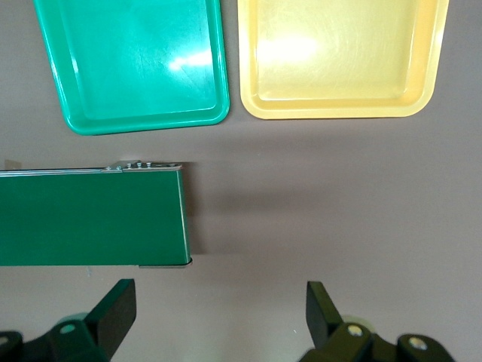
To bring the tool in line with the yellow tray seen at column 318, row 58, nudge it right.
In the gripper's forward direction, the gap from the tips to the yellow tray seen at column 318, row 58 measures eleven inches.
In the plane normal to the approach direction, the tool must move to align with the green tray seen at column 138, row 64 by six inches left and eight inches up.
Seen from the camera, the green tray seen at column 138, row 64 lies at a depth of seventeen inches.
